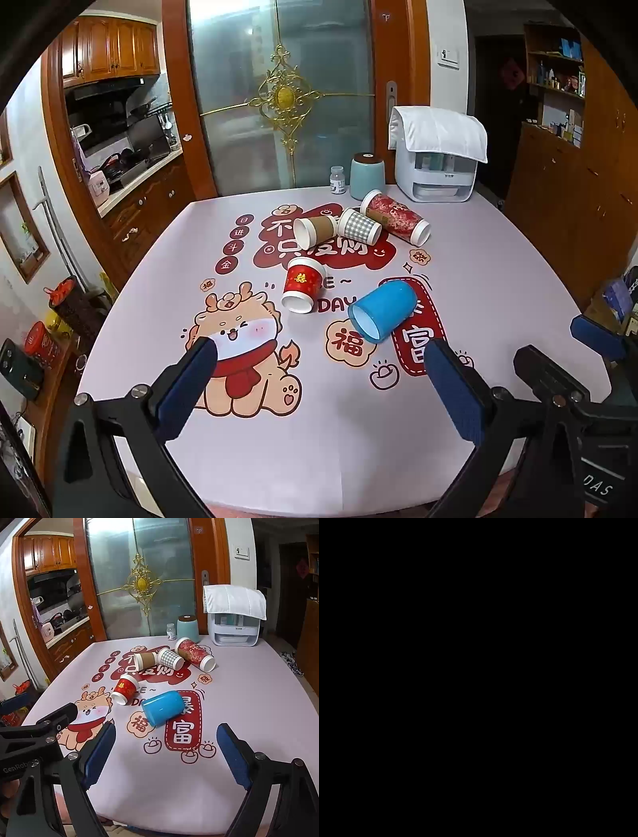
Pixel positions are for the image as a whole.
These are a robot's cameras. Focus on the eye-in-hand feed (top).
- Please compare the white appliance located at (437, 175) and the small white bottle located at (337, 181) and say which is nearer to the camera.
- The white appliance sits closer.
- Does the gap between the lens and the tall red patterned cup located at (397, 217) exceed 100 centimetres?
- No.
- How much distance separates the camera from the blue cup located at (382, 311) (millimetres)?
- The depth is 351 millimetres.
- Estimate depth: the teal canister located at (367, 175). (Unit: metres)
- Roughly 0.677 metres from the viewpoint.
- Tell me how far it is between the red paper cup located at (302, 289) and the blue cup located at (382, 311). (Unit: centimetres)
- I'd say 13.4 centimetres.
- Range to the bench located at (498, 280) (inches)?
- 17.8 inches from the camera.
